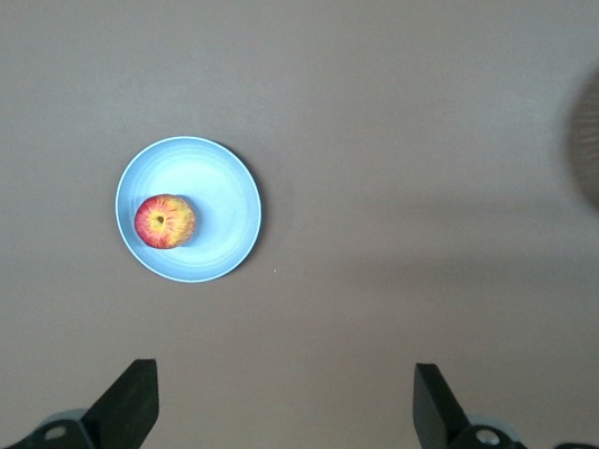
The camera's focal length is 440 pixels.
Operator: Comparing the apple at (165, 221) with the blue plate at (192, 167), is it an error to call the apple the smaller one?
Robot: no
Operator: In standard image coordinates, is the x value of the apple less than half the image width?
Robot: yes
